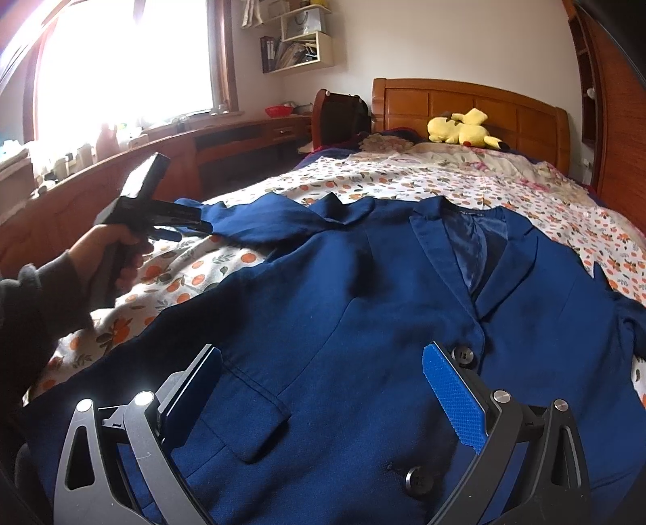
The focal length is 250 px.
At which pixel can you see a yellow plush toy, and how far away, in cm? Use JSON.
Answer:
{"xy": [464, 129], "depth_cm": 112.2}

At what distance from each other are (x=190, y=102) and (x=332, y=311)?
190.0 cm

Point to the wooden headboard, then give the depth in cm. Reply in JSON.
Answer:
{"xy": [464, 101], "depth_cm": 115.8}

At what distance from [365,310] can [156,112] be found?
5.882 feet

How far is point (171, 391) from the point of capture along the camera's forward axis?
2.78 inches

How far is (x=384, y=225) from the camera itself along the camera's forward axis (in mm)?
377

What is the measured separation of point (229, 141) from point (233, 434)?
141.8 centimetres

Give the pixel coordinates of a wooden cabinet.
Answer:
(618, 121)

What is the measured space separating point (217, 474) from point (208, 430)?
35mm

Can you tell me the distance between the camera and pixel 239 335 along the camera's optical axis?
20.7 centimetres

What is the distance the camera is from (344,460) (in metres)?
0.109

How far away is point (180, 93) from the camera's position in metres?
1.168

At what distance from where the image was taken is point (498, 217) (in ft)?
1.243

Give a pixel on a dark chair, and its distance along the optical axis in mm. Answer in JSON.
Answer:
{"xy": [339, 117], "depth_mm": 1165}

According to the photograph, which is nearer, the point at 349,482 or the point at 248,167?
the point at 349,482

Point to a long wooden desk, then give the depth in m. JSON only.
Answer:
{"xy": [182, 137], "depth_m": 0.904}

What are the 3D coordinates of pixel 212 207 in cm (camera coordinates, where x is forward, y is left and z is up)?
(53.5, 26.5, 16.0)

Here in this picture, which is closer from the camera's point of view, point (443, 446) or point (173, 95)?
point (443, 446)

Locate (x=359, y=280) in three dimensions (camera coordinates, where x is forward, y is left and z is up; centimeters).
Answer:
(24.9, -3.7, -0.5)

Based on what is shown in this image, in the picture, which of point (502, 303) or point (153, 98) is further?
point (153, 98)

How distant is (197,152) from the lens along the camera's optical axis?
101.1cm

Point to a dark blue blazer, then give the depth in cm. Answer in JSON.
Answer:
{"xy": [363, 307], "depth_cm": 21.5}

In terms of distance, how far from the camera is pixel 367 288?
0.245 m
